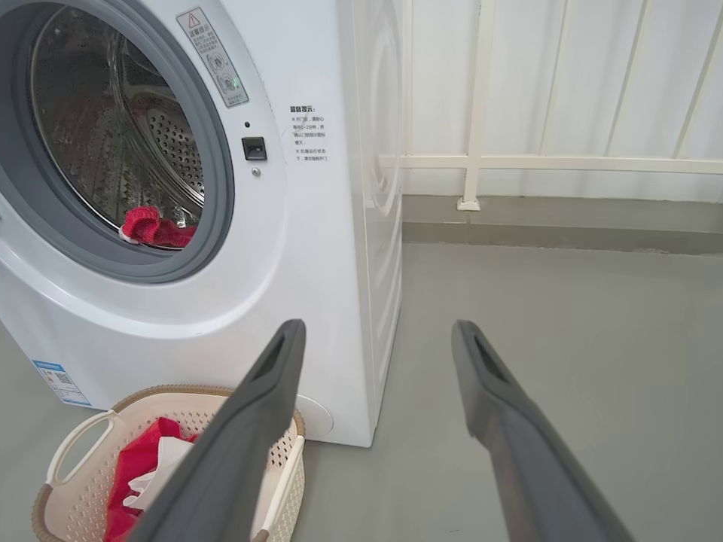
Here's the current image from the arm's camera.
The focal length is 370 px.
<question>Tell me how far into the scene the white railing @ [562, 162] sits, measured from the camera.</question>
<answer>47.2in</answer>
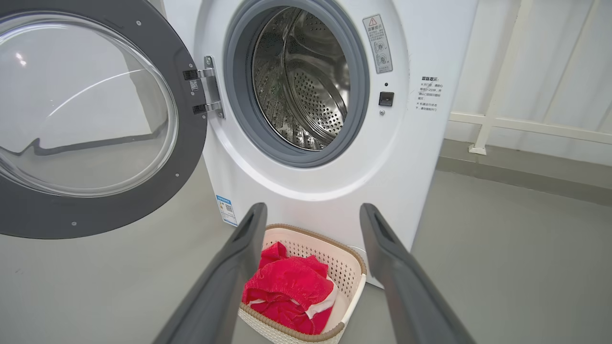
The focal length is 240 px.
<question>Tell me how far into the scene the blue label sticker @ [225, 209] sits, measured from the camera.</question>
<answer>31.2in</answer>
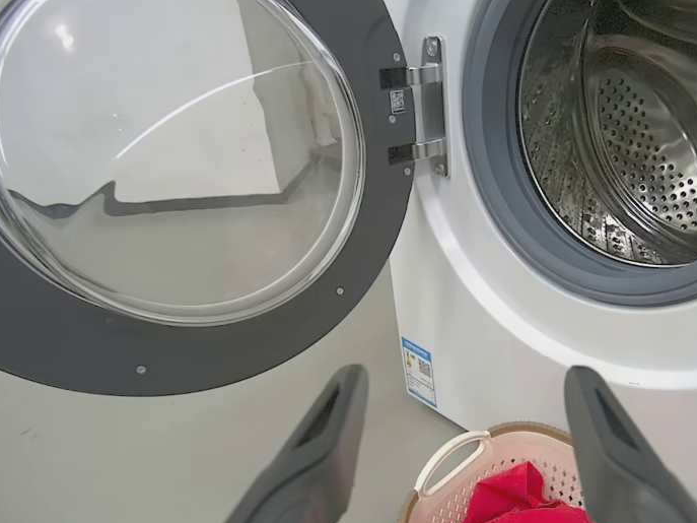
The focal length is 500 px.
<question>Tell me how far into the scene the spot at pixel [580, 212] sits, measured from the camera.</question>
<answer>31.3in</answer>
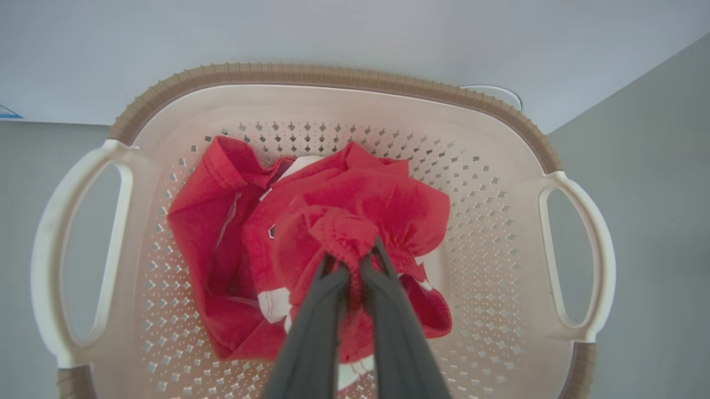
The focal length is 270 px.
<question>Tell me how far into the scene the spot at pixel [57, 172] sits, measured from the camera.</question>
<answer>10.2in</answer>
